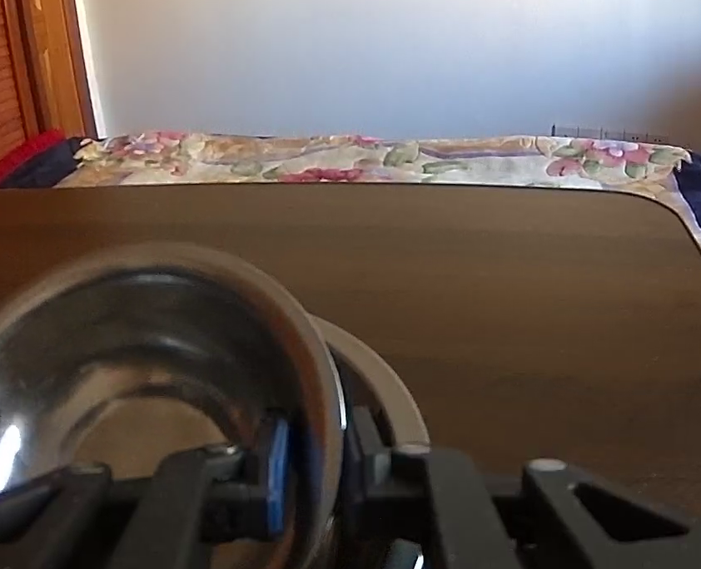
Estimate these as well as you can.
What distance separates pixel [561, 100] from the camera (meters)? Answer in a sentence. Its depth is about 1.881m.
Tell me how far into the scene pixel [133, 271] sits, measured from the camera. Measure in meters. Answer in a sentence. I'd estimate 0.156m.
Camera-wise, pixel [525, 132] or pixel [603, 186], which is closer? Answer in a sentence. The closer one is pixel [603, 186].
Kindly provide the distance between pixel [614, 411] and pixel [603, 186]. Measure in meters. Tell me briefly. Best guess: 0.983m.
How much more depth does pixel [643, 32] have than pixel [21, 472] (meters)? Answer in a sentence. Depth difference is 1.546m.
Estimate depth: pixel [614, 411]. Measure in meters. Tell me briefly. 0.227m, roughly.
